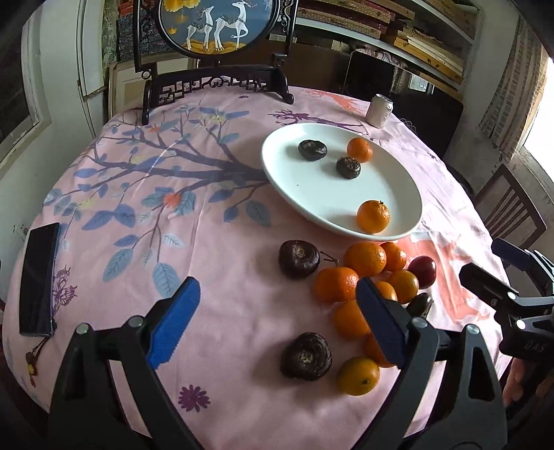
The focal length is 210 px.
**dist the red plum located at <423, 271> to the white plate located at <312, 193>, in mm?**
172 mm

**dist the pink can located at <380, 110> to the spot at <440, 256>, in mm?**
419 mm

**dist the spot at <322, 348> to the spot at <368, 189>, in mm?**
244 mm

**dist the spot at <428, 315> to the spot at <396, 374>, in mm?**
86 mm

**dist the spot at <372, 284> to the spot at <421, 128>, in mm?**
1526 mm

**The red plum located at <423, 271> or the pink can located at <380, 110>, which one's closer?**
The red plum

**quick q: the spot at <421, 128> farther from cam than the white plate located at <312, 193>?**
Yes

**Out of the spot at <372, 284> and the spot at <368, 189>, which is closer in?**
The spot at <372, 284>

